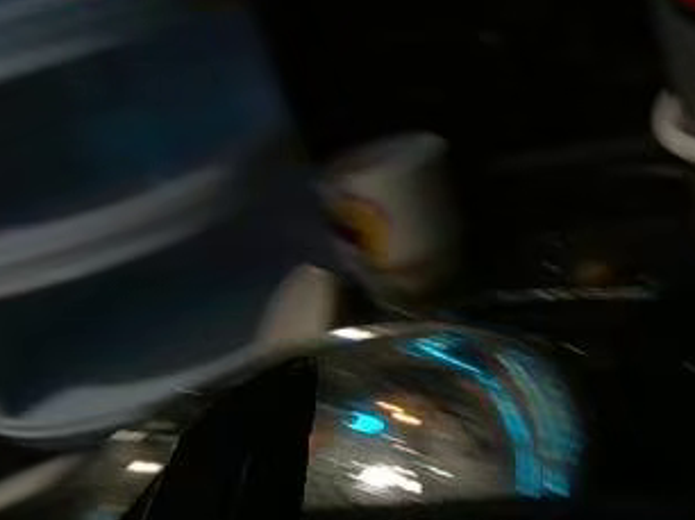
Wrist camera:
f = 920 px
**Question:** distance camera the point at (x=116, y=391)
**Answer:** Around 55.3 centimetres.

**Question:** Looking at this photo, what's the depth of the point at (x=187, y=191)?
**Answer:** Approximately 50.9 centimetres.

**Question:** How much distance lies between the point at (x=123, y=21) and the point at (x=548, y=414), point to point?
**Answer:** Around 30.4 centimetres, point to point.

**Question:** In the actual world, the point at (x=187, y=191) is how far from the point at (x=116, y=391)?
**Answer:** Around 12.9 centimetres, point to point.

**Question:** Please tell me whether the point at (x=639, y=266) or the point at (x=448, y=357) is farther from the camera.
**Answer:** The point at (x=639, y=266).

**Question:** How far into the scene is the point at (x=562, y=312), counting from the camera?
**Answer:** Close to 49.9 centimetres.

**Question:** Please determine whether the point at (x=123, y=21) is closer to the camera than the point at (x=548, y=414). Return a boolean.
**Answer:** False

